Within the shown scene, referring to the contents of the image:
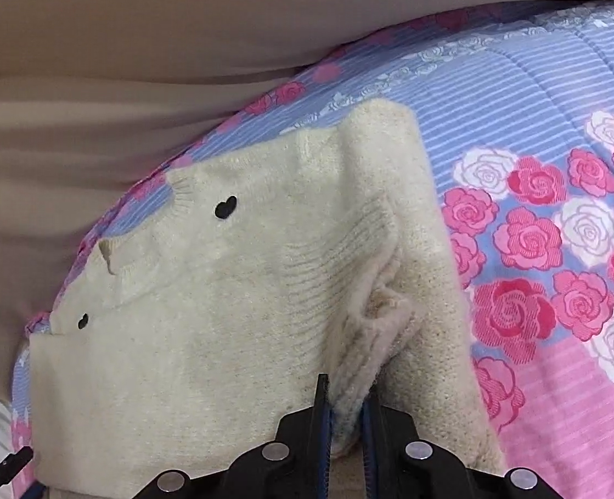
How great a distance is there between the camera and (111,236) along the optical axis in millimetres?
405

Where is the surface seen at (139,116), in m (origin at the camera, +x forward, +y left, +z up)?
(0.306, 0.177, 0.143)

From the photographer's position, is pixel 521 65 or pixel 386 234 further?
pixel 521 65

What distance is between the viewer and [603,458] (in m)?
0.07

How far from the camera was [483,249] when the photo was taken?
0.14 m

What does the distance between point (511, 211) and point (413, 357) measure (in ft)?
0.30

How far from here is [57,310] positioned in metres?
0.35

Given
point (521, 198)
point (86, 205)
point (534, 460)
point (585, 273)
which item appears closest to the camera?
point (534, 460)

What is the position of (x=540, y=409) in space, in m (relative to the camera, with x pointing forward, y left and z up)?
(0.097, -0.089, -0.059)

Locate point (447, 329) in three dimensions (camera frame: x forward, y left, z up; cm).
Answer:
(11.1, -5.0, -2.7)

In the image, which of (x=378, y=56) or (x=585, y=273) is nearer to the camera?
(x=585, y=273)

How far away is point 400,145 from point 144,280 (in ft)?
0.73

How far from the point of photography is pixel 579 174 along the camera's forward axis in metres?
0.13

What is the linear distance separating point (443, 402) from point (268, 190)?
6.37 inches

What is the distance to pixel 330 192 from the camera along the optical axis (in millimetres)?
178

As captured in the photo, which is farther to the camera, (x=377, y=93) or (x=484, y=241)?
(x=377, y=93)

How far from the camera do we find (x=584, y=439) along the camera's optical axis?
8.0cm

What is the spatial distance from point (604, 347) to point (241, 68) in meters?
0.35

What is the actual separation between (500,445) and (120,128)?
16.11 inches

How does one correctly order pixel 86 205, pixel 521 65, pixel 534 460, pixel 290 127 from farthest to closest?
pixel 86 205 → pixel 290 127 → pixel 521 65 → pixel 534 460

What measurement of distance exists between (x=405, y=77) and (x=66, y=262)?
54.5 cm

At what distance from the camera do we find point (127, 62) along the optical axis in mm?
247

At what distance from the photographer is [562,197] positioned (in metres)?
0.13
